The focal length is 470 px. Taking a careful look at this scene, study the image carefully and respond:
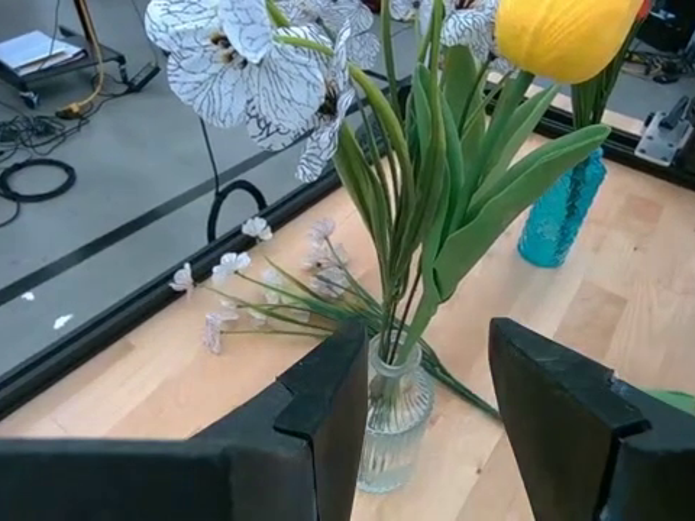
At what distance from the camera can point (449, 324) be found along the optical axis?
444 mm

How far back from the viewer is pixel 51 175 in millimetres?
2109

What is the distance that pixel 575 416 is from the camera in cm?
6.4

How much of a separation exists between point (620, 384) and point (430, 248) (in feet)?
0.374

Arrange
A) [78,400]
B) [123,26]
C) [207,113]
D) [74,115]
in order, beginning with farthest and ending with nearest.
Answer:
[123,26] → [74,115] → [78,400] → [207,113]

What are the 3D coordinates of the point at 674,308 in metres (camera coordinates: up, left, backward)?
(-0.052, -0.348, -0.470)

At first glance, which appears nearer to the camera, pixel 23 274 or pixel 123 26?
pixel 23 274

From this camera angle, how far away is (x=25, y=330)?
1.501m

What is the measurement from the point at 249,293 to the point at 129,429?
0.496ft

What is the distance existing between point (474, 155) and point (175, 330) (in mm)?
336

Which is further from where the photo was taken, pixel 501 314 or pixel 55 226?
pixel 55 226

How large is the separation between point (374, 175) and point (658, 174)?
671 millimetres

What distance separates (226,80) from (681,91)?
380.5cm

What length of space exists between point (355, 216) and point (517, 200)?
409 mm

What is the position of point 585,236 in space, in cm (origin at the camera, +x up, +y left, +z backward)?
(2.9, -29.2, -55.3)

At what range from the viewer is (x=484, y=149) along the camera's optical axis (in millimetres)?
177

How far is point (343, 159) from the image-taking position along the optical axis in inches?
7.34

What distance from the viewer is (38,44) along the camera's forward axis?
8.461ft

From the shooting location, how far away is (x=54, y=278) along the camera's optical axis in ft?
5.467

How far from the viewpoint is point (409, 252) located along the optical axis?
19.4 cm

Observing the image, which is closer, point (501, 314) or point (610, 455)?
point (610, 455)

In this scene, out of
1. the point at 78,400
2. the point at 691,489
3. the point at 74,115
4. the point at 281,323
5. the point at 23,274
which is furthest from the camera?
the point at 74,115

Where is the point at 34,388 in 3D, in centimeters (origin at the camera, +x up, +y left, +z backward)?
(-9.8, 23.9, -37.5)
